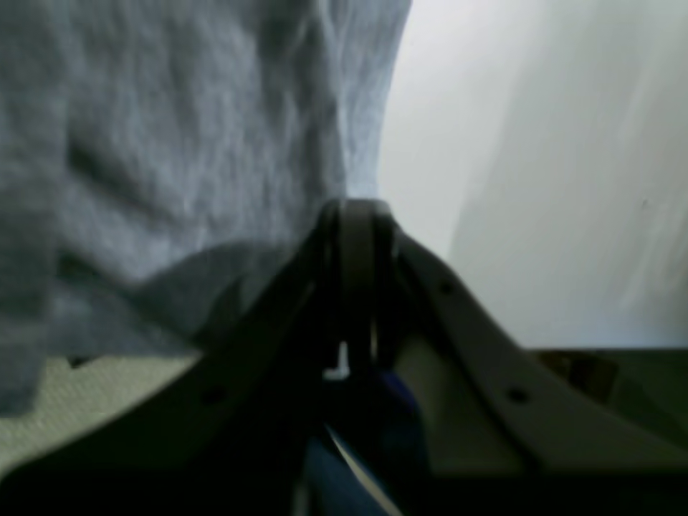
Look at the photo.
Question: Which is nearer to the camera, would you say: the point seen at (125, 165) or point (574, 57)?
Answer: point seen at (125, 165)

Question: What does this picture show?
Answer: A blurry close-up shows a dark gripper in front of grey fabric lying beside a smooth white surface, with a beige textured area at the lower left.

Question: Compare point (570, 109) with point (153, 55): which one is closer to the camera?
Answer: point (153, 55)

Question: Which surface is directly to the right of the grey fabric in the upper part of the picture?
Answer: A smooth white surface

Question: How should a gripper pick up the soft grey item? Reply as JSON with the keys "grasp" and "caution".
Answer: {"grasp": "pinch a fold or edge of the fabric", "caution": "lift slowly so it does not slip or snag"}

